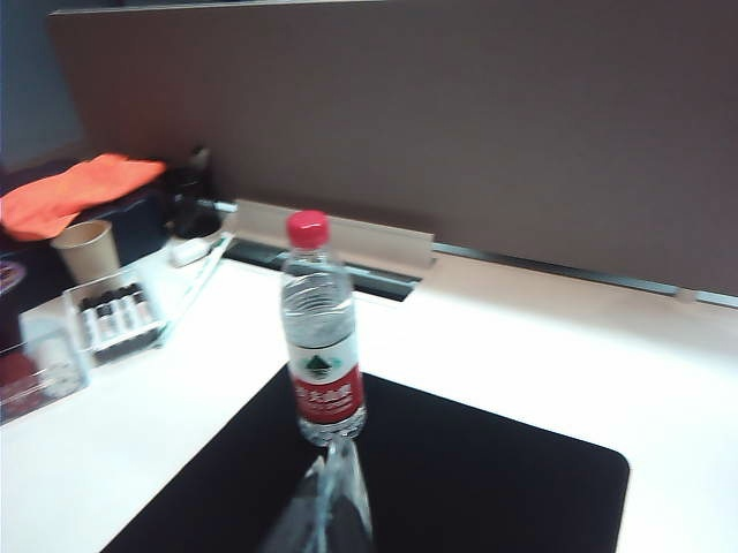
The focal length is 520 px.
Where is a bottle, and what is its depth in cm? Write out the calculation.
Position in the image: (324, 346)
Opposite edges: (284, 332), (355, 324)
Apparent size = √((355 - 284)² + (332 - 324)²) = 71 px
True size ≈ 5.9 cm
Distance = focal length × true size / apparent size = 520 × 5.9 / 71 = 43.2 cm
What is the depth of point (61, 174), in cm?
86.5
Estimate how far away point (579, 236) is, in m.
0.661
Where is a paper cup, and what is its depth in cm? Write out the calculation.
Position in the image: (85, 248)
Opposite edges: (77, 223), (96, 279)
Apparent size = √((96 - 77)² + (279 - 223)²) = 59 px
True size ≈ 8.6 cm
Distance = focal length × true size / apparent size = 520 × 8.6 / 59 = 75.8 cm
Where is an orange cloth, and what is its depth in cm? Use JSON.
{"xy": [69, 190], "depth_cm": 81.2}
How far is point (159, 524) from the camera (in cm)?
44.0
